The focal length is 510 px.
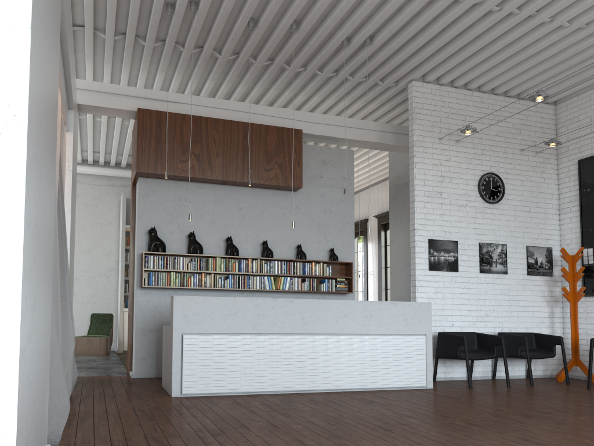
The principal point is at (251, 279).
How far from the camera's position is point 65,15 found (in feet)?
13.6

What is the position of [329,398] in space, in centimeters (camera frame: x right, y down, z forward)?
(89, 136, 582)

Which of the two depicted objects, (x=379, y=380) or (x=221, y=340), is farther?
(x=379, y=380)

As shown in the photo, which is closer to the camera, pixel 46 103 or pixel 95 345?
pixel 46 103

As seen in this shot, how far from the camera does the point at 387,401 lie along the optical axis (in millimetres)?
5648

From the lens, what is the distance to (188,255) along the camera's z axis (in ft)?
24.4

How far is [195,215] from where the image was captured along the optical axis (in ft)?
25.3

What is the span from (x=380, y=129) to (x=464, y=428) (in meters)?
5.79

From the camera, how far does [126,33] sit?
669 cm

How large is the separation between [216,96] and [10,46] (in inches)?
272

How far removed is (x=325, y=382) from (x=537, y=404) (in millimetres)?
2334

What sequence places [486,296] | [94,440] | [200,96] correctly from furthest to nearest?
[200,96] → [486,296] → [94,440]

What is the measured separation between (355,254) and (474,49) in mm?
8697

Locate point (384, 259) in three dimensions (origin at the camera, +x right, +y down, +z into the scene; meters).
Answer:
(3.59, -0.52, 13.63)

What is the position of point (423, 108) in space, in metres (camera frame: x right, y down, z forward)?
(2.67, -2.61, 7.78)

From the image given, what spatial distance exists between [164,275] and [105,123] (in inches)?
162

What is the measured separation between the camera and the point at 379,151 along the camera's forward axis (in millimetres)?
11472

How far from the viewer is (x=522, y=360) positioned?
8.05 metres

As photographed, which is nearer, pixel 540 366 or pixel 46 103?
pixel 46 103

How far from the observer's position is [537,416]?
4944 mm

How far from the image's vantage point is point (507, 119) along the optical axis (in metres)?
8.26

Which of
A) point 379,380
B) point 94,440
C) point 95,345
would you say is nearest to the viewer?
point 94,440

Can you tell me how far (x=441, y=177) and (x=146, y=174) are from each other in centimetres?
445
